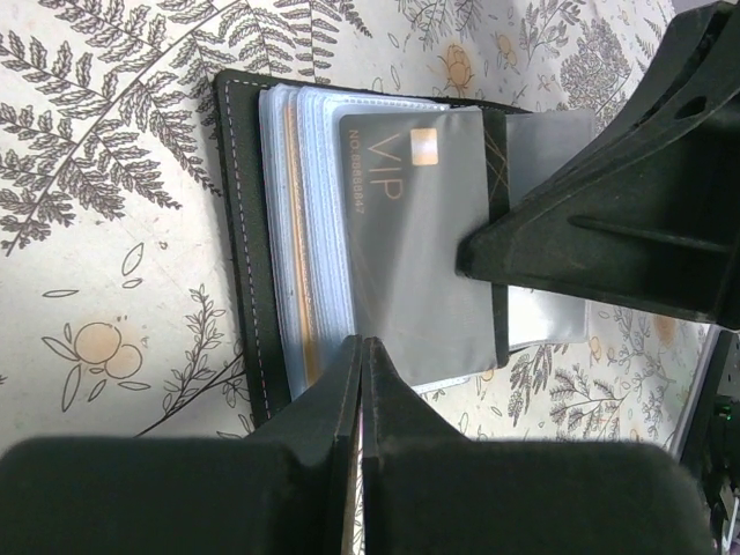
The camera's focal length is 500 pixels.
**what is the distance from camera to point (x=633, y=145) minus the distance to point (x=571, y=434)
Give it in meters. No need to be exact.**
-0.10 metres

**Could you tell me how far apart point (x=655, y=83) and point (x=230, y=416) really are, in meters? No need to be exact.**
0.17 metres

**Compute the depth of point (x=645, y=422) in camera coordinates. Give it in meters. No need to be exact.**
0.31 metres

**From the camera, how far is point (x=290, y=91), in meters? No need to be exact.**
0.14 metres

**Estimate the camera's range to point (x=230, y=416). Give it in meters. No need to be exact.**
0.14 metres

